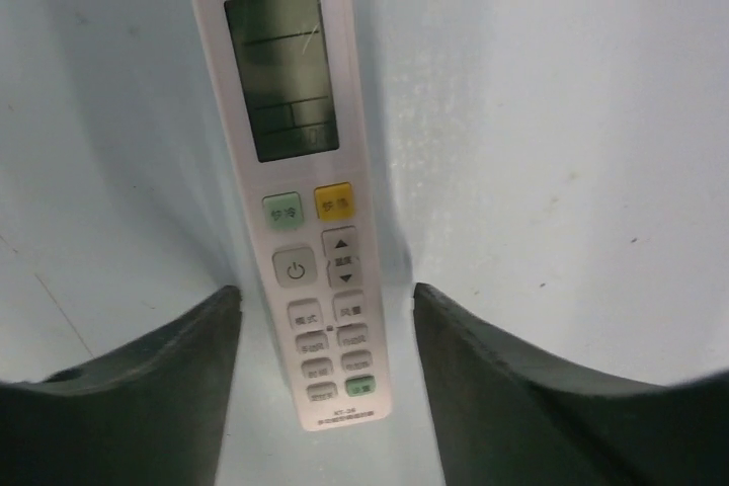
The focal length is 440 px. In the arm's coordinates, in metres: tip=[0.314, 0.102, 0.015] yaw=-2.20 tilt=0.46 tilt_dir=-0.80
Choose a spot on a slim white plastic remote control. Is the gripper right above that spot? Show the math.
Slim white plastic remote control: at (315, 254)
Going straight down, the gripper lands at: (325, 294)
Offset right in the picture ≈ -0.005 m
Offset up in the picture ≈ 0.024 m
Picture right, in the arm's axes = (cos(yaw), sin(yaw)) = (cos(-2.20), sin(-2.20)) = (-0.589, -0.808)
Picture up, in the arm's axes = (-sin(yaw), cos(yaw)) = (0.808, -0.589)
Move = offset right × picture right + offset up × picture up = -0.005 × (-0.589, -0.808) + 0.024 × (0.808, -0.589) = (0.022, -0.010) m
Goal = tip + move = (0.314, 0.102) + (0.022, -0.010) = (0.336, 0.092) m
Length of the move = √(0.022² + (-0.010)²) = 0.024 m
Lined up (within 0.02 m)? 0.024 ≥ 0.02, so no
